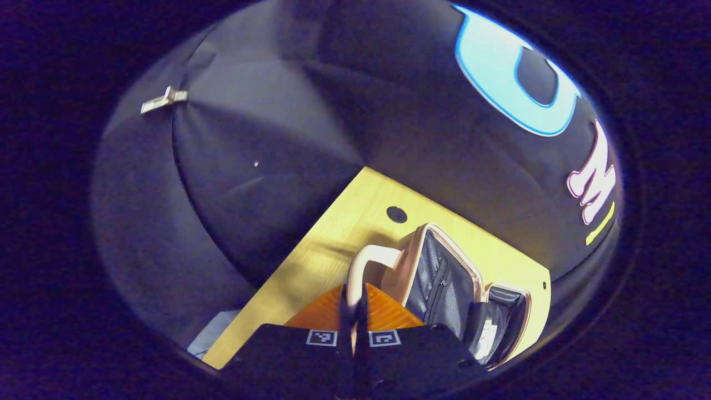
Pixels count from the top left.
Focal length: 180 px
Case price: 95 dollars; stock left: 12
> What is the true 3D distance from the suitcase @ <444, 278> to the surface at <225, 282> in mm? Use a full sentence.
The distance from the suitcase @ <444, 278> to the surface at <225, 282> is 538 millimetres.
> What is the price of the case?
The case is priced at 95 dollars.
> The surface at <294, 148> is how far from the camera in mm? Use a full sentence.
Looking through the camera, the surface at <294, 148> is about 385 millimetres away.
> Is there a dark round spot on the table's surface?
Yes, there is.
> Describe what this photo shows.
A wide fisheye view looks over a light wooden table surrounded by dark fabric. An open pink case with a dark lining sits on the table, and a gripper with two black-and-white square markers reaches in from the bottom edge. Large light-coloured letters are fixed to the dark fabric on the right.
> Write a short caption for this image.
A gripper reaches toward an open pink case on a wooden table.
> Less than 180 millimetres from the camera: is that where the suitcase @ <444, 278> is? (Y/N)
N
